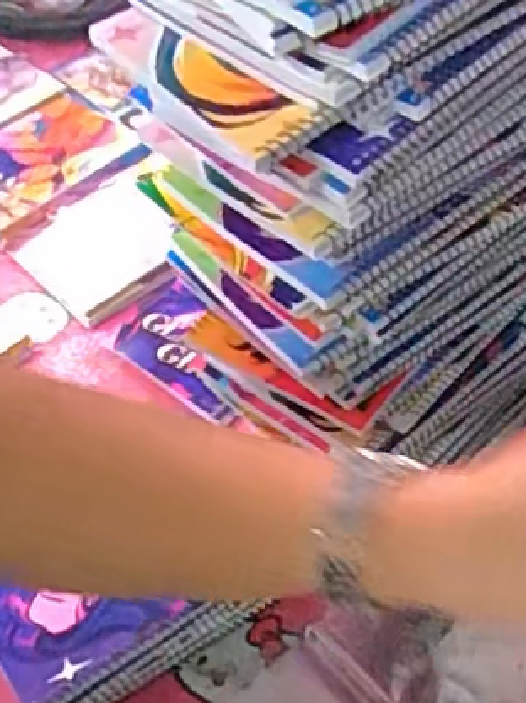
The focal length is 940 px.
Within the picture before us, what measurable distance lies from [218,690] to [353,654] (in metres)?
0.095

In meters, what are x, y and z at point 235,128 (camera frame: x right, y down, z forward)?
(-0.011, -0.102, 0.441)

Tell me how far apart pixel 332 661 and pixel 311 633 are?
0.025 meters

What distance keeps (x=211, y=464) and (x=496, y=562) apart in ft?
0.357

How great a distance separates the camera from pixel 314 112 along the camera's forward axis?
17.00 inches

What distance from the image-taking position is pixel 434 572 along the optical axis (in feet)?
1.021

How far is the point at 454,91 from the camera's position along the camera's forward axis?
0.455 metres

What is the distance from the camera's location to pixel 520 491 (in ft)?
1.004

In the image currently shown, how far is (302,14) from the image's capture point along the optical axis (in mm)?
393

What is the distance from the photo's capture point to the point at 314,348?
21.17 inches

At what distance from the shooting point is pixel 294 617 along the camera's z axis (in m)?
0.664

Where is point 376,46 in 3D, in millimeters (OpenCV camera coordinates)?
(51, -134, 416)

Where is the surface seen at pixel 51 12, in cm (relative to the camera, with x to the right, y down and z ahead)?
(-26.4, -42.9, 125.9)

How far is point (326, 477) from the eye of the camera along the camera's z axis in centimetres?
33.1

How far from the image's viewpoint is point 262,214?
48.6cm

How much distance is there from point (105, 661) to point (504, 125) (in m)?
0.408
